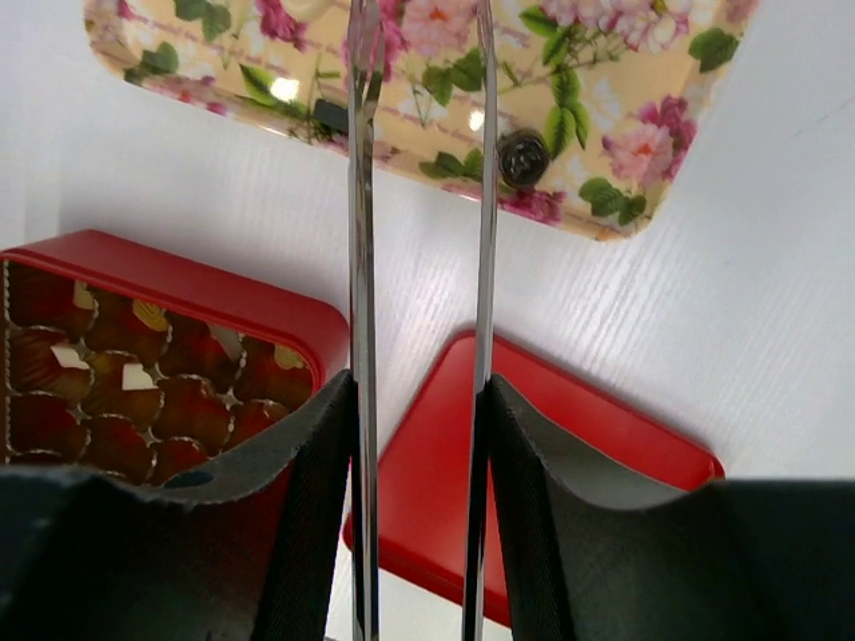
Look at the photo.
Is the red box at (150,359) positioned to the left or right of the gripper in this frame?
Going by the photo, left.
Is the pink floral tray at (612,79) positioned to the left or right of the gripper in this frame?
Going by the photo, right.
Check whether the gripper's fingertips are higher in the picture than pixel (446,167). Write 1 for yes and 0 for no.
0.
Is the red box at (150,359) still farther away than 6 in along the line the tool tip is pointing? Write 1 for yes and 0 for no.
0
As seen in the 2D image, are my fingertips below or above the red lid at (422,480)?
In the 2D image, the fingertips are above the red lid at (422,480).
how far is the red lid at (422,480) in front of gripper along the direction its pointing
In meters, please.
Approximately 0.06 m.
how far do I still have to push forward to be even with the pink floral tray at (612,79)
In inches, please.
Roughly 6 in ahead of the tips.
